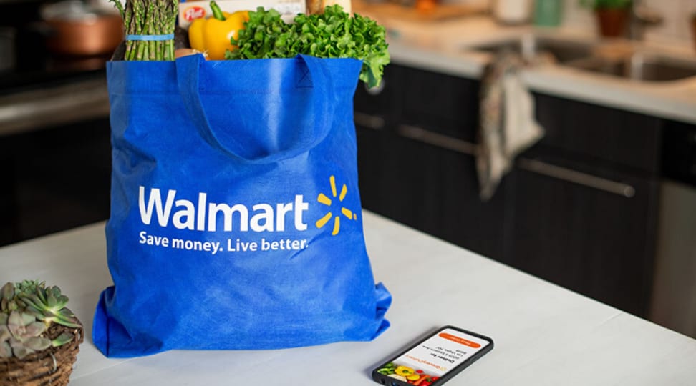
**Question:** Camera-wise, the kitchen sink at pixel (542, 48) or the blue walmart tote bag at pixel (234, 207), which is closer?
**Answer:** the blue walmart tote bag

**Question:** Which one is closer to the lens, the dish towel at pixel (503, 121) or the green lettuce at pixel (315, 39), in this image?
**Answer:** That's the green lettuce.

**Question:** Let me know the depth of the tote bag handle at pixel (315, 106).
**Answer:** Close to 6.7ft.

**Question:** closer to camera: the point at (160, 279) or the point at (674, 129)?
**Answer:** The point at (160, 279) is closer.

